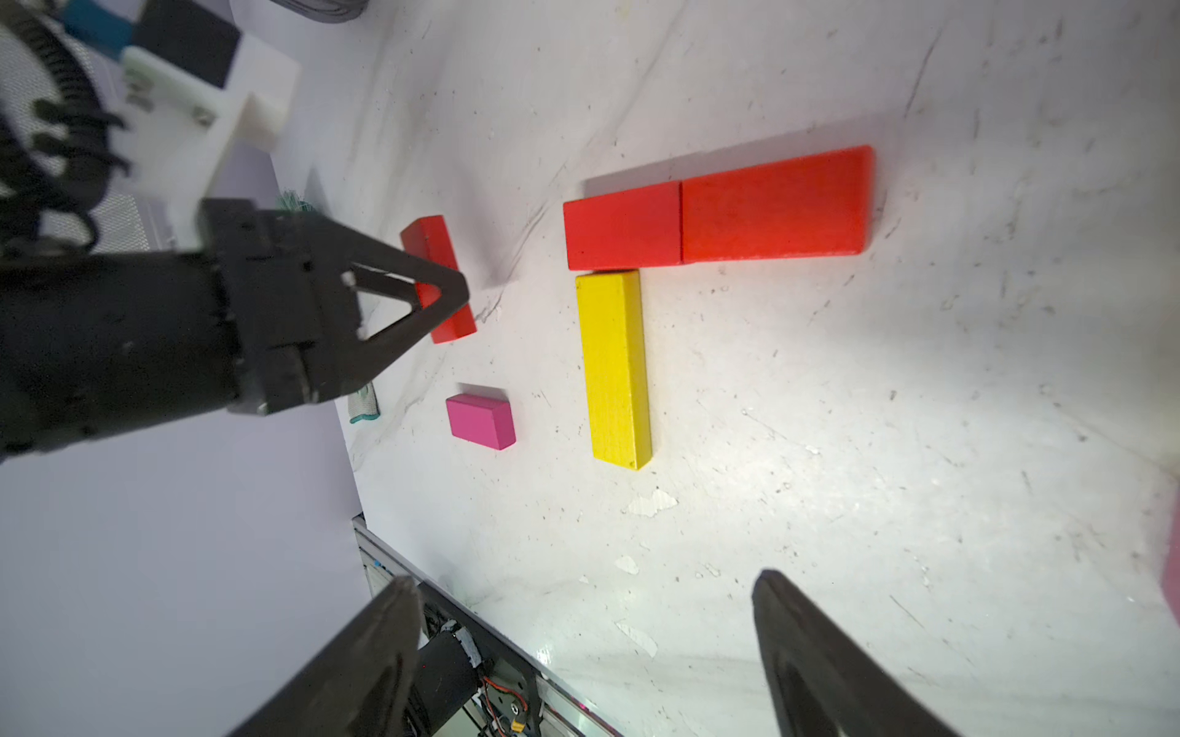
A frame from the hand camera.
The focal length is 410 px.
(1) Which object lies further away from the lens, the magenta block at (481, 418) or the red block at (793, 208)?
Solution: magenta block
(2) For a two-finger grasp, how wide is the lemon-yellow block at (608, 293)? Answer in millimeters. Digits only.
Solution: 30
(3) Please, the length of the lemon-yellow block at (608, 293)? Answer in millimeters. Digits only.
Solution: 89
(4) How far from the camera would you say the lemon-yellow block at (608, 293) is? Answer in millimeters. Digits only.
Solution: 189
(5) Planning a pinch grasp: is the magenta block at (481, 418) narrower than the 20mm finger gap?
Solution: no
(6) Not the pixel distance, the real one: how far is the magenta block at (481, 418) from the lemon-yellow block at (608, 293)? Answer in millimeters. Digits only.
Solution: 143
